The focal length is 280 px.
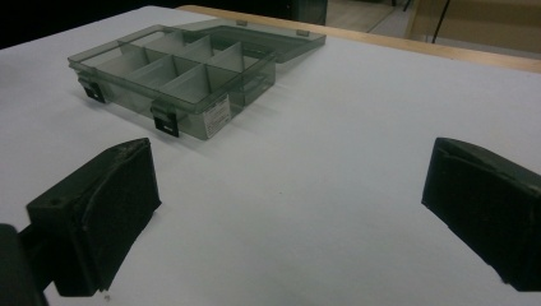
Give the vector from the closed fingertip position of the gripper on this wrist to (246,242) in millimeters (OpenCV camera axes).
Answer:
(-24, 51, 65)

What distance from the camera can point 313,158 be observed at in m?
0.232

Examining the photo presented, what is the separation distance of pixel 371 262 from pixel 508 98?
25.2cm

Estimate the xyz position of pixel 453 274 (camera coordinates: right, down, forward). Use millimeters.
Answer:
(105, 70, 157)

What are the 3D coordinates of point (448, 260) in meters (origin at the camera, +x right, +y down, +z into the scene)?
(0.106, 0.064, 0.163)

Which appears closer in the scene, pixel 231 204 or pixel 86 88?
pixel 231 204

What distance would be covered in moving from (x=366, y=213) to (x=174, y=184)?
0.145m

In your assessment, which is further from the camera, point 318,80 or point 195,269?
point 318,80

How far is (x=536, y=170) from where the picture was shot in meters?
0.210

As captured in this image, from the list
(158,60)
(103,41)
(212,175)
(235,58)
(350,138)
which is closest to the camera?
(212,175)

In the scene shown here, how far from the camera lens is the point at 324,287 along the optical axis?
0.510 feet

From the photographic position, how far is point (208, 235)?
18.2 cm

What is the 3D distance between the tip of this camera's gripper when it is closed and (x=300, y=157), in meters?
0.123

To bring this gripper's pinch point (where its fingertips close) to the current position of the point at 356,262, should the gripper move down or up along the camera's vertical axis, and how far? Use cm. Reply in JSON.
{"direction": "down", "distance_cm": 5.9}

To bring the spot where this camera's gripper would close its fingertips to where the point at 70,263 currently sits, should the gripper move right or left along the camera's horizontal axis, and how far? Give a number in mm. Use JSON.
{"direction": "left", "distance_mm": 50}

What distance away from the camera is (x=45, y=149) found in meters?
0.253

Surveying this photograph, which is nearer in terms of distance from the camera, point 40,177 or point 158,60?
point 40,177

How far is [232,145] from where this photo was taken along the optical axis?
0.248m

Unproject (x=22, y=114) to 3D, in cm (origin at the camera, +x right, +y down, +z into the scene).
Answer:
(-27.1, -4.2, 30.1)

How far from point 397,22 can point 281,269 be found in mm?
2790

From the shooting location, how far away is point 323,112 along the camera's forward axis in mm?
282

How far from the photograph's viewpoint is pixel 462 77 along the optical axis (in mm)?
323

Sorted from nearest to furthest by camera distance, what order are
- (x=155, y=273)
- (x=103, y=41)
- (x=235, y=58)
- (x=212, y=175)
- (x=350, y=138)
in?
(x=155, y=273) < (x=212, y=175) < (x=350, y=138) < (x=235, y=58) < (x=103, y=41)

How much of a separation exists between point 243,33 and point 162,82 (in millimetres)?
196

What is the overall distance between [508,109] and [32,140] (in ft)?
1.522

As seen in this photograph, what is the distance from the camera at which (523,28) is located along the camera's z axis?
1.138 meters

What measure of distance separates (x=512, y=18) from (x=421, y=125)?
52.92 inches
